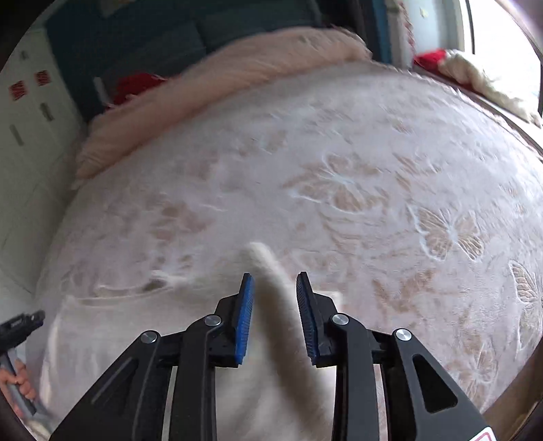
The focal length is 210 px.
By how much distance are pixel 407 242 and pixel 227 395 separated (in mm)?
235

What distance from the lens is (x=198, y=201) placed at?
34.7 centimetres

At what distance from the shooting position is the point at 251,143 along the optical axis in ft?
1.450

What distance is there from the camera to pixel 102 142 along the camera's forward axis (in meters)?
0.737

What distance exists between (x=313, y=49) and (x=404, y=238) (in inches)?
46.46

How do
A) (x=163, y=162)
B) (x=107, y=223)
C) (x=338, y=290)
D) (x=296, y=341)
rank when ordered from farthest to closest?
(x=163, y=162) → (x=107, y=223) → (x=338, y=290) → (x=296, y=341)

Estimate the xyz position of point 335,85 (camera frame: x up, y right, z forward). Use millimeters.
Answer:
(492, 231, 632)

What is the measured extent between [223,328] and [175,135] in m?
0.770

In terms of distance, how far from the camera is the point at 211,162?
1.417 ft

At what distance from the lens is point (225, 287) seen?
0.215 m

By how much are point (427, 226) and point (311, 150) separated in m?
0.241

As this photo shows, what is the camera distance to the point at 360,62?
87.8 centimetres

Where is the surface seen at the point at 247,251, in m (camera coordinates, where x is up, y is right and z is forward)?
(-0.036, -0.028, 0.242)

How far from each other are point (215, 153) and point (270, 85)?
578 mm

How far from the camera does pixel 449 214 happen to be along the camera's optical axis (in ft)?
0.657

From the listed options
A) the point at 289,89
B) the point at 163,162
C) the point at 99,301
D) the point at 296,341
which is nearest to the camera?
the point at 296,341

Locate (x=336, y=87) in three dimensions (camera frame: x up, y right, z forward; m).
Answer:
(0.470, 0.228, 0.616)

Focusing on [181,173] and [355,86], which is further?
[355,86]

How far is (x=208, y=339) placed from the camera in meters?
0.064

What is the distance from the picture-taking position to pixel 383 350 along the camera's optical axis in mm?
60

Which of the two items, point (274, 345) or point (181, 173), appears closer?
point (274, 345)

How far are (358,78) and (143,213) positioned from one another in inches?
34.59

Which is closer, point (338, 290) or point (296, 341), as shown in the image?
point (296, 341)
